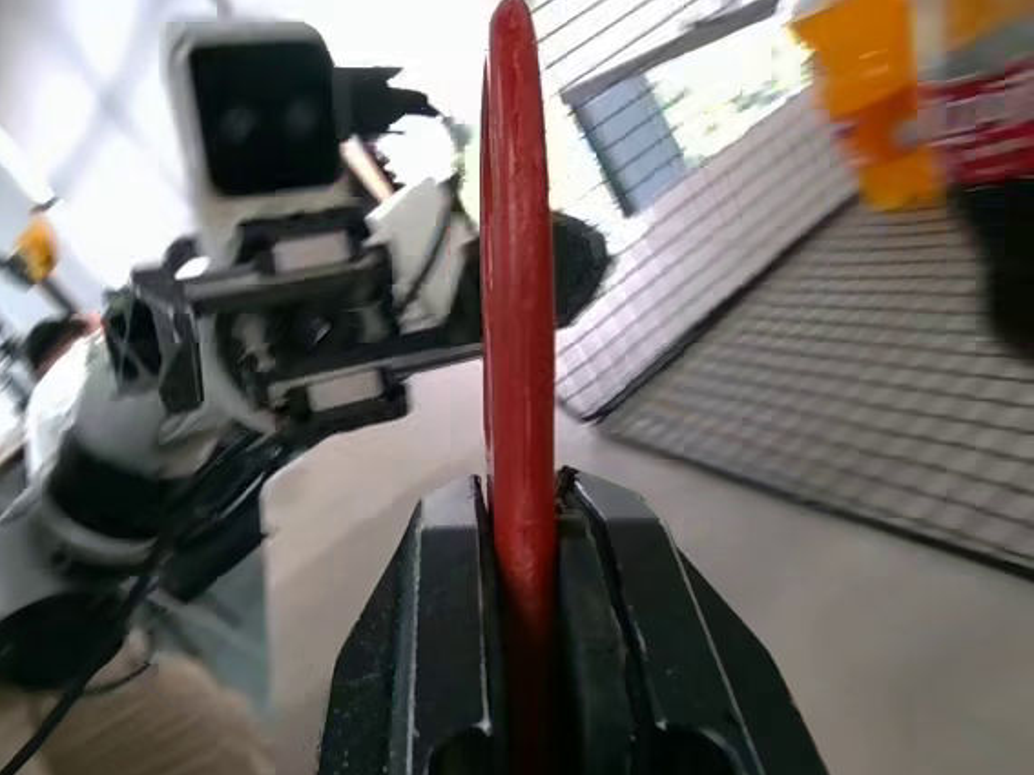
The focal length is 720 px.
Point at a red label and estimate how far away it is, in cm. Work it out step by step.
Location: (980, 119)
Edges: (975, 76), (991, 181)
Size in the image = √((991 - 975)² + (181 - 76)²) = 106 px
Real size ≈ 3.1 cm
Distance = focal length · real size / size in the image = 720 · 3.1 / 106 = 21.1 cm
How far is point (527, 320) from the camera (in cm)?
7.1
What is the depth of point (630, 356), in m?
0.424
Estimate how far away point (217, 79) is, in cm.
19.6
